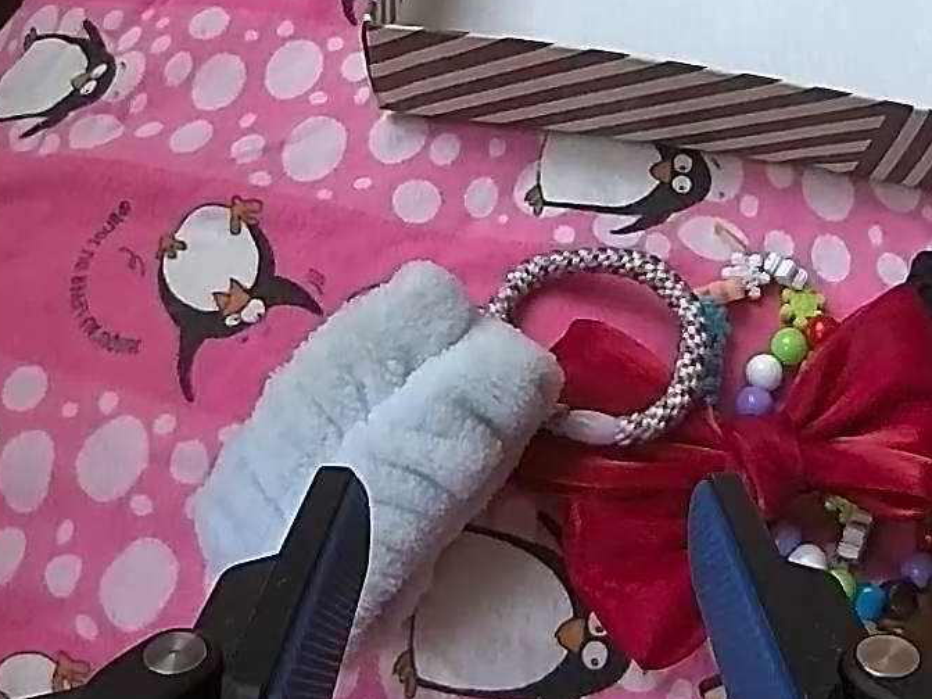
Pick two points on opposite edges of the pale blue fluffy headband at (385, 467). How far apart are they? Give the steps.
Real span: about 4.9 cm
Edges: (267, 381), (464, 524)
Apparent span = sqrt((464 - 267)^2 + (524 - 381)^2) = 243 px
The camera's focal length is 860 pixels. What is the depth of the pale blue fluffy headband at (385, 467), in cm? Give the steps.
Distance = focal length * real span / apparent span = 860 * 4.9 / 243 = 17.3 cm
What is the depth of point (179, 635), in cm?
7.8
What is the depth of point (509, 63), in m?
0.225
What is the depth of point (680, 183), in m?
0.244
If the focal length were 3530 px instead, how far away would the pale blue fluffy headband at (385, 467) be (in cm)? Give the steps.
Distance = focal length * real span / apparent span = 3530 * 4.9 / 243 = 71.2 cm
